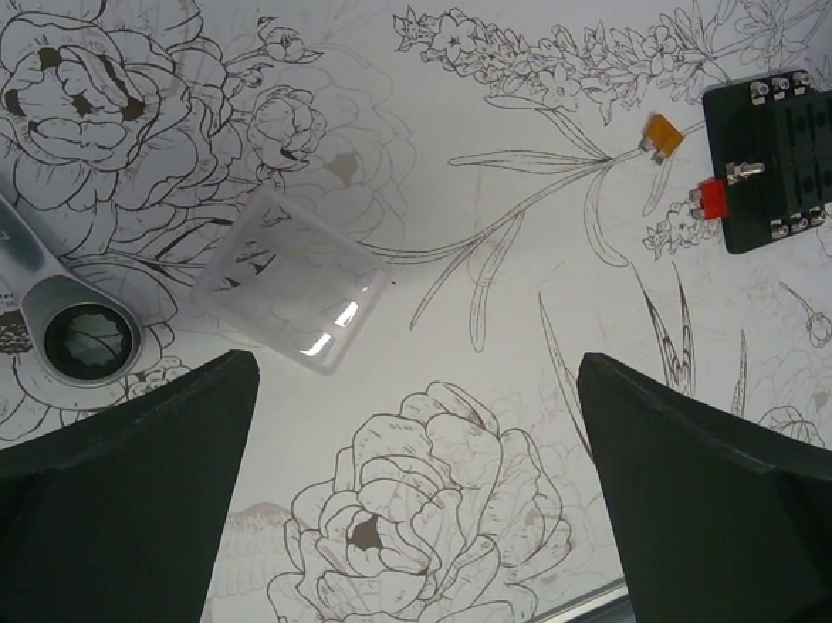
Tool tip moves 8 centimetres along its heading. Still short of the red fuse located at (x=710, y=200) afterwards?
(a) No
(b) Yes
b
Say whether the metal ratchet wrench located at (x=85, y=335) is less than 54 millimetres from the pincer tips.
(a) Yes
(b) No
b
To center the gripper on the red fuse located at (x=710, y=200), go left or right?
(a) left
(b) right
b
